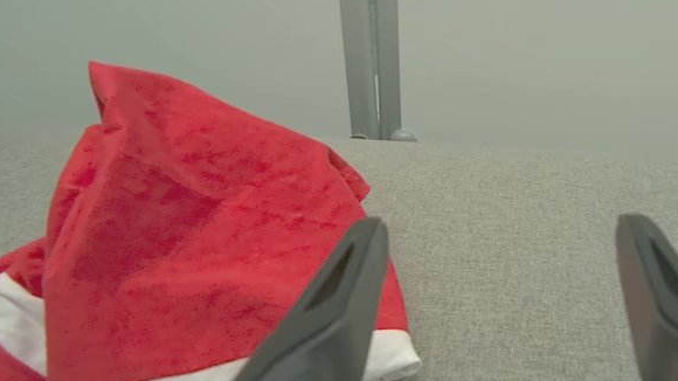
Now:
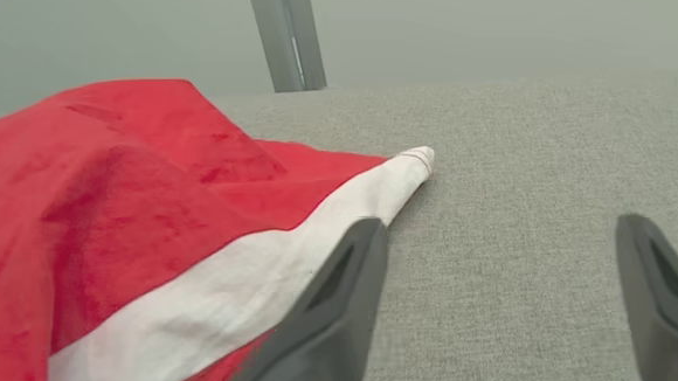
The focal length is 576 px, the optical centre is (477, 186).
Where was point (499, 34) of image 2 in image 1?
[576, 99]
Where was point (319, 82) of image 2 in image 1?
[395, 125]
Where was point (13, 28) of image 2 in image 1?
[117, 39]
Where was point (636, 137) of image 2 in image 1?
out of view
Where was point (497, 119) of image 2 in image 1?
[581, 200]
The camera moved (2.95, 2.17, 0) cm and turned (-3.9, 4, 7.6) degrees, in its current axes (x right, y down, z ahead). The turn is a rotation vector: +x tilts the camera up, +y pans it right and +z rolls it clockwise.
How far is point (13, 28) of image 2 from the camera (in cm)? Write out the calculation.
Same point in image 1: (117, 39)
Lens distortion: too large to triangulate
Estimated depth ≈ 68.5 cm
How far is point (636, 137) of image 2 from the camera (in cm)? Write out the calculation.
Same point in image 1: out of view, so can't triangulate
Estimated depth ≈ 38.3 cm
